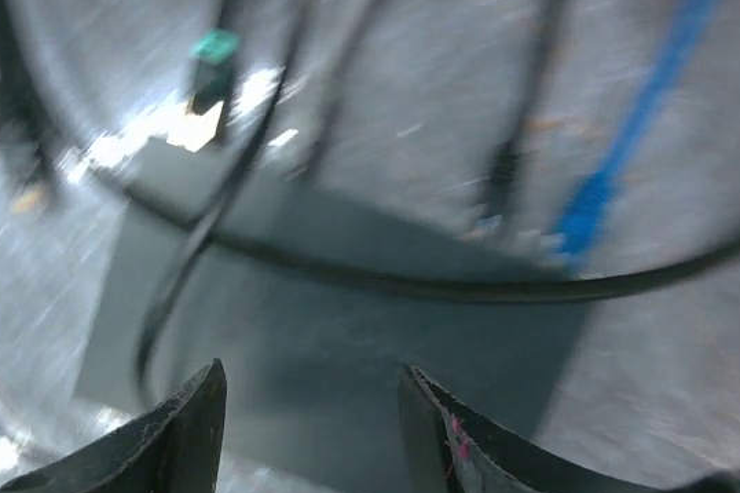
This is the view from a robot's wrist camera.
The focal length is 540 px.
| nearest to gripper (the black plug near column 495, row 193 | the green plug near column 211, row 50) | The black plug |
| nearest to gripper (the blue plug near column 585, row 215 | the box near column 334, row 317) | The box |
